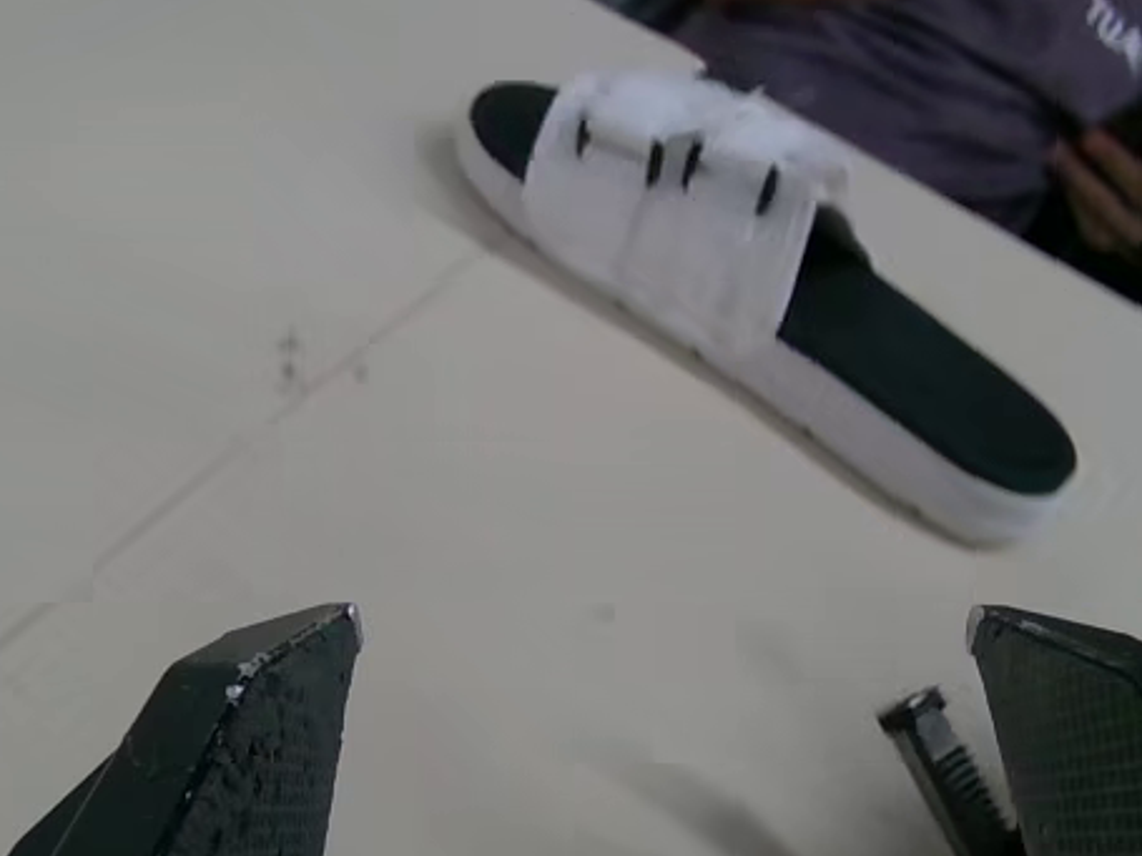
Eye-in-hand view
Carrying the white strap fabric located at x=678, y=192 to the footbed means a horizontal move to the right in the frame.
Vertical direction of the footbed from the white strap fabric located at x=678, y=192 in the frame: down
